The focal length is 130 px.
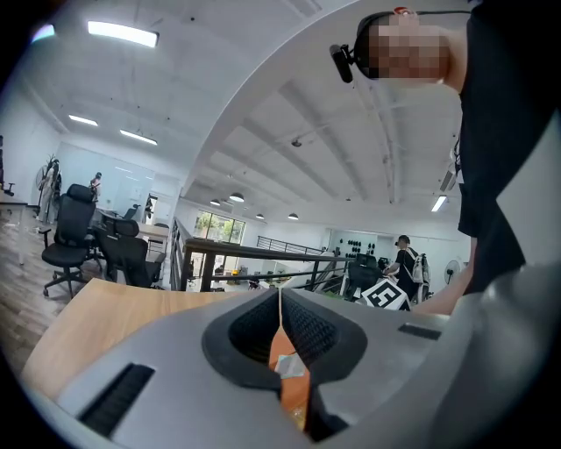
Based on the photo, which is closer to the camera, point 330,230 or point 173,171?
point 173,171

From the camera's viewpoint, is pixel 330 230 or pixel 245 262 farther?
pixel 245 262

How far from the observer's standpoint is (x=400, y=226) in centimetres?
419.3

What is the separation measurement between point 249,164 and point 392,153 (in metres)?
4.33

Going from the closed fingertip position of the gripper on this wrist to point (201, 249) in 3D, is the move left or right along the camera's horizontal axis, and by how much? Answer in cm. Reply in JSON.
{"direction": "left", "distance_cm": 50.8}

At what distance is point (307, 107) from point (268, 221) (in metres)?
5.65

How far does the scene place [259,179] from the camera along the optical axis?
5488 millimetres

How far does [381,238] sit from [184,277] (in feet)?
22.67

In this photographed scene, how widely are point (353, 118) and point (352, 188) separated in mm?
3359

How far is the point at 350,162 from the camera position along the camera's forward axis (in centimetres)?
353.6

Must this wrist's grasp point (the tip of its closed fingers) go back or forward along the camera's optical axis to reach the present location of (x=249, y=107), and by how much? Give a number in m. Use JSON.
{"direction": "forward", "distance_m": 0.826}

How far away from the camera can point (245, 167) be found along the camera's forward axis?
477.3cm

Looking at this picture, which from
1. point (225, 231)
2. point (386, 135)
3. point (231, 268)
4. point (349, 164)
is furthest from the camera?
point (231, 268)

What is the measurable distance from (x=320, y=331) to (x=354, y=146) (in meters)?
3.92

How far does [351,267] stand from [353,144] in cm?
291.3

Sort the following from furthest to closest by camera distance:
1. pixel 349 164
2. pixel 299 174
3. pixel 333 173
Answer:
pixel 299 174
pixel 333 173
pixel 349 164

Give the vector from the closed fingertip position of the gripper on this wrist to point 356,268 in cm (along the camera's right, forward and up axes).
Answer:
(119.0, 175.5, -64.6)

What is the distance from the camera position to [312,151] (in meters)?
3.61

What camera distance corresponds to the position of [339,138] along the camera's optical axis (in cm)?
272.6

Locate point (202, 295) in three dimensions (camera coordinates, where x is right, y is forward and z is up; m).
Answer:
(-0.419, 0.600, -0.384)

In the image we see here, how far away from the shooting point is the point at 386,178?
10.402 ft

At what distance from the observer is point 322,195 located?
6.31 metres

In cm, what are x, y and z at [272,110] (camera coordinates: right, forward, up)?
(-17.7, 236.8, 251.2)

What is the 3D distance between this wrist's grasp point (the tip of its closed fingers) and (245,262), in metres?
7.71

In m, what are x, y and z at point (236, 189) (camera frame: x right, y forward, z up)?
(-2.247, 6.458, 1.772)

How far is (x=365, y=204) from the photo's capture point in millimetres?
5380

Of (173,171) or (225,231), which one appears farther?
(225,231)
